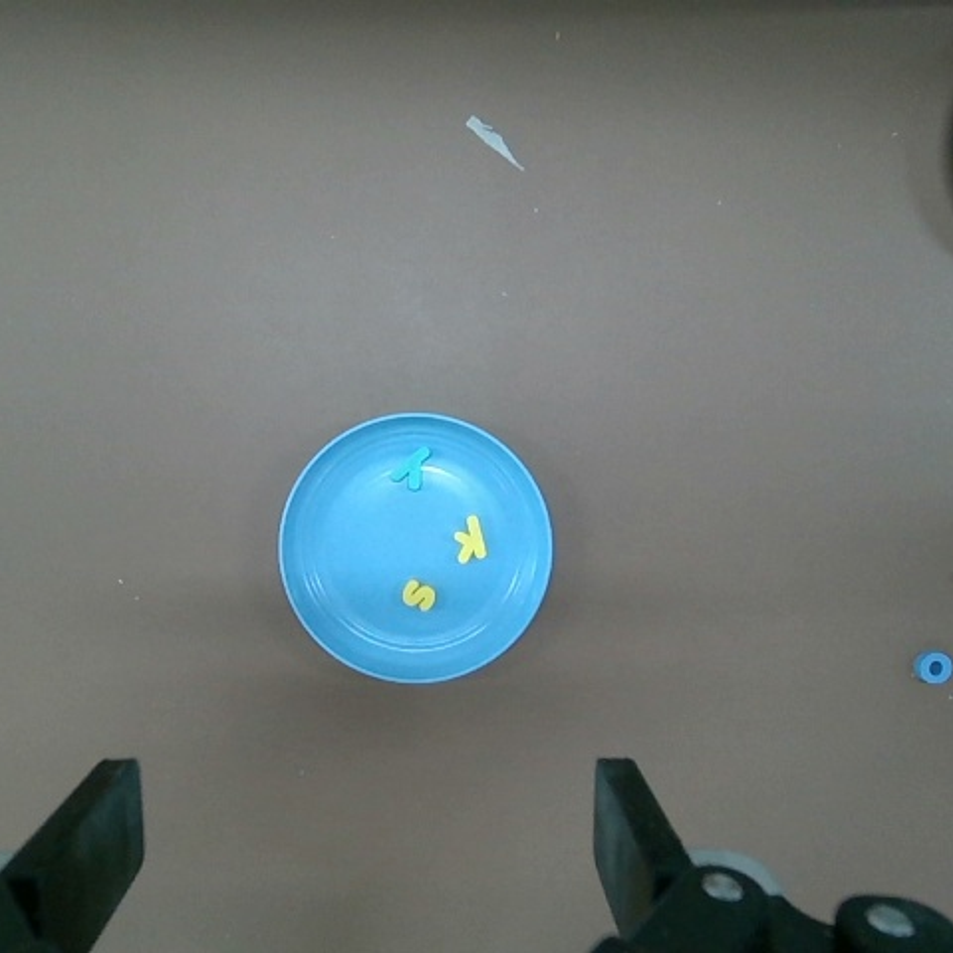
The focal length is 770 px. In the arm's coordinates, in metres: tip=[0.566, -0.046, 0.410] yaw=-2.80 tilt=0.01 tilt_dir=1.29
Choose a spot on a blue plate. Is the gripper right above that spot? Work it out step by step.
Blue plate: at (415, 525)
Spot straight below the gripper: (410, 513)
Offset right in the picture ≈ 0.004 m
Offset up in the picture ≈ -0.009 m
Picture right, in the arm's axes = (cos(yaw), sin(yaw)) = (cos(-2.80), sin(-2.80)) = (-0.942, -0.335)
Picture up, in the arm's axes = (-sin(yaw), cos(yaw)) = (0.335, -0.942)
Move = offset right × picture right + offset up × picture up = 0.004 × (-0.942, -0.335) + (-0.009) × (0.335, -0.942) = (-0.007, 0.007) m
Target = tip + move = (0.566, -0.046) + (-0.007, 0.007) = (0.559, -0.039) m
Distance to move = √((-0.007)² + 0.007²) = 0.010 m
Lined up (within 0.02 m)? 0.010 < 0.02, so yes
